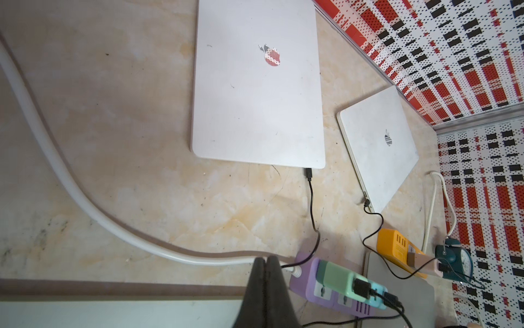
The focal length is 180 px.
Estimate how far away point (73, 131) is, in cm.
15.8
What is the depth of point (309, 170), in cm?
29.1
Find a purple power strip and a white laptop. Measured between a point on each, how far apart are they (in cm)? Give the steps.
Purple power strip: at (303, 284), depth ≈ 23.5 cm
White laptop: at (372, 122), depth ≈ 41.4 cm
Offset across the image ≈ 30.0 cm
Depth offset = 41.4 - 23.5 = 17.9 cm
Total distance = √(offset across the image² + depth offset²) = √(30.0² + 17.9²) = 34.9 cm
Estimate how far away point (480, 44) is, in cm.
45.7
